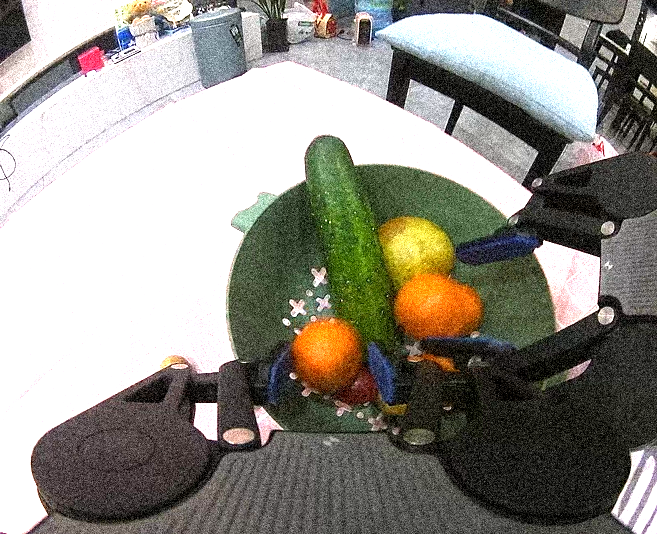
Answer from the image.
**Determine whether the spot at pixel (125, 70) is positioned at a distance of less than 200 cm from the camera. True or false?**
true

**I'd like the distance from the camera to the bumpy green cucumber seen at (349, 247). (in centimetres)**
18.1

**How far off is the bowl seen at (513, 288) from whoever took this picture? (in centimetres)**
19.3

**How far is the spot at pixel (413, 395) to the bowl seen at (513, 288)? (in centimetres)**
15.8

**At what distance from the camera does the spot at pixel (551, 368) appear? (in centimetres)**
9.2

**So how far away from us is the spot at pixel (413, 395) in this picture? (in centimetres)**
8.2

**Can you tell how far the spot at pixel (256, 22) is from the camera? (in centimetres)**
129.7

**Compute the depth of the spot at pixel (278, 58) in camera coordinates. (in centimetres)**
153.7

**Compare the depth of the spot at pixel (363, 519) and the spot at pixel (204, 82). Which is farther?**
spot at pixel (204, 82)

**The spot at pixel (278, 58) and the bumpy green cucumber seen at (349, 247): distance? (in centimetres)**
191.6

